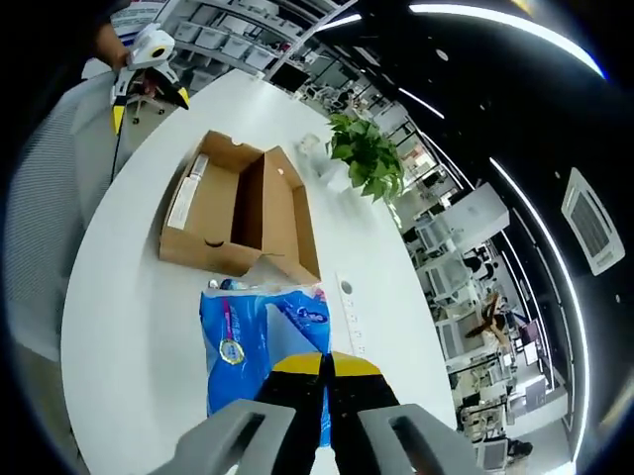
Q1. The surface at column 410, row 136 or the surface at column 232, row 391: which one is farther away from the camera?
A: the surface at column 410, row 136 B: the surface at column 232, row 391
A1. A

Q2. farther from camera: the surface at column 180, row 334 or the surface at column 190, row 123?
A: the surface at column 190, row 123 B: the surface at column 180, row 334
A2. A

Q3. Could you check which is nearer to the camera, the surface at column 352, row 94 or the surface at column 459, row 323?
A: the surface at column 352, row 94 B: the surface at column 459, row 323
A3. B

